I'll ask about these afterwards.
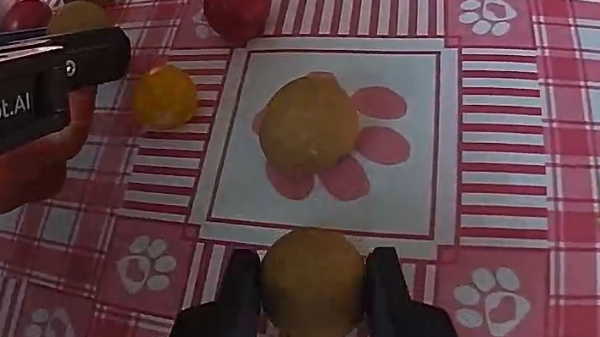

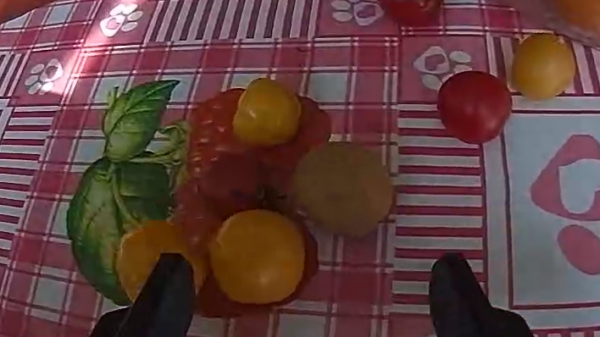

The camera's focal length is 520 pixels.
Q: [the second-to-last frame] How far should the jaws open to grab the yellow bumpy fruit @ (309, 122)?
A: roughly 2.8 cm
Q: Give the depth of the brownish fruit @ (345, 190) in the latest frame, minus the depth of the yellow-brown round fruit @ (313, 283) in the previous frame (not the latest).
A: 2.2 cm
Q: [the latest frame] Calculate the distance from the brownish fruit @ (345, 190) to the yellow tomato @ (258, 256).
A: roughly 2.7 cm
